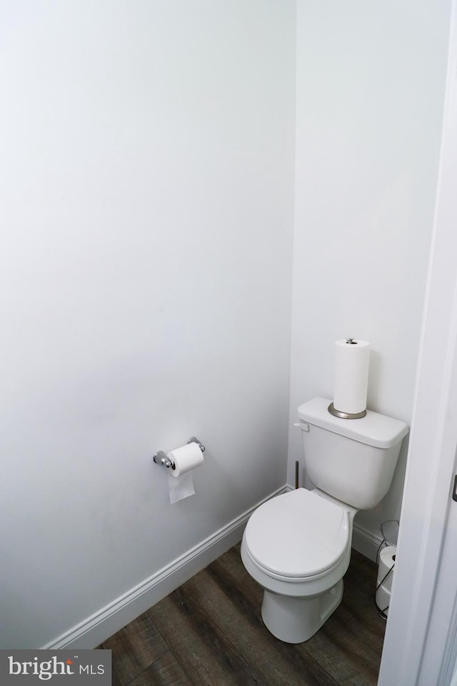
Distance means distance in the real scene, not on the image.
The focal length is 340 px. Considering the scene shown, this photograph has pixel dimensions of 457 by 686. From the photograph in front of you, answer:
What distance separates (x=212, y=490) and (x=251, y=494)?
1.02 feet

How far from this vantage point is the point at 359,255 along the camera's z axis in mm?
1417

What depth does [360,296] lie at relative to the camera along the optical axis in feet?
4.71

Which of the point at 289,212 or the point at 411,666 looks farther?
the point at 289,212

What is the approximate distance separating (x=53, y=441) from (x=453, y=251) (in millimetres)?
1175

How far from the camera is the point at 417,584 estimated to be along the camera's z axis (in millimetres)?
779

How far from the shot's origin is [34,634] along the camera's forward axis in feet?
3.70

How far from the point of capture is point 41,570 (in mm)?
1111

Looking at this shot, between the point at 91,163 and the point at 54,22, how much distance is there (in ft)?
1.11

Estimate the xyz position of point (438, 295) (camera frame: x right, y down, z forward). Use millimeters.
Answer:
(401, -91, 644)

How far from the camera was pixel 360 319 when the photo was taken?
4.76ft

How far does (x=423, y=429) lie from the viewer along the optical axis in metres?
0.70

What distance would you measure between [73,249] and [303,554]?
125 cm

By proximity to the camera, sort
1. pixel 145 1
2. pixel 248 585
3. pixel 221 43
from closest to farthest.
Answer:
pixel 145 1, pixel 221 43, pixel 248 585

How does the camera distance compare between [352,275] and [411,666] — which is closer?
[411,666]

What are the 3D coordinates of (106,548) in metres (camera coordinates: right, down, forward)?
(-0.45, 0.77, 1.25)

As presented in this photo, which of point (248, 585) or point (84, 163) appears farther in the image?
point (248, 585)

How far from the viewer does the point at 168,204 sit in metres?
1.20

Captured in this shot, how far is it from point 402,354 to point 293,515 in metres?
0.77

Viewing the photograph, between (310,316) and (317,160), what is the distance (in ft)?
2.28

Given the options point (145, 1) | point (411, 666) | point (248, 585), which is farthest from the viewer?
point (248, 585)

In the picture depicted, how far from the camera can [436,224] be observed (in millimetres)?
631

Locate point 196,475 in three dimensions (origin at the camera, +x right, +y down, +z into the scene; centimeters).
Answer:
(-14, 58, 148)
